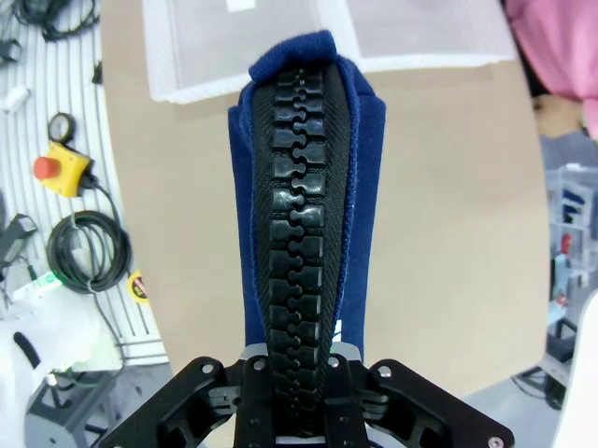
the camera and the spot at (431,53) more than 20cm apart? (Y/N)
Y.

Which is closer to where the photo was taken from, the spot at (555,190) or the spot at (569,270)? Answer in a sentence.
That's the spot at (569,270).

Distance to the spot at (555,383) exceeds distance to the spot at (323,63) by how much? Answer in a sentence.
The gap is 94.4cm.

